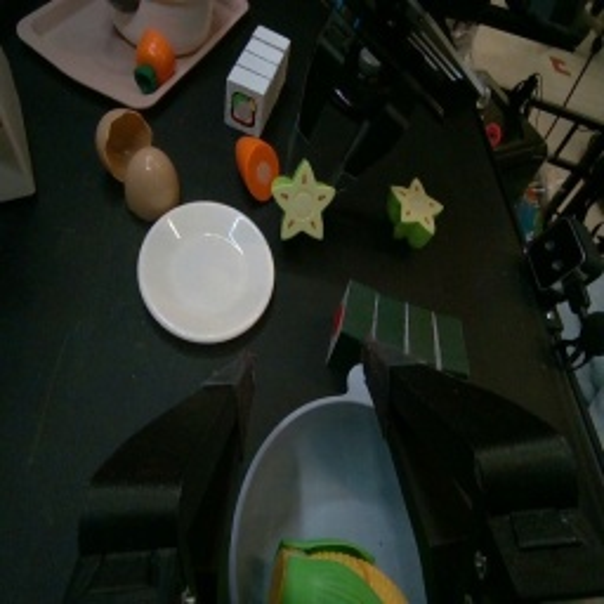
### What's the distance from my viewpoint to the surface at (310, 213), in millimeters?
336 mm

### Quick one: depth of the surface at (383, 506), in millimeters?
219 mm

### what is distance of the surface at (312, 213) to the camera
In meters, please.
0.336 m

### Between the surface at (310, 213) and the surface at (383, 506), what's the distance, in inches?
7.7 in

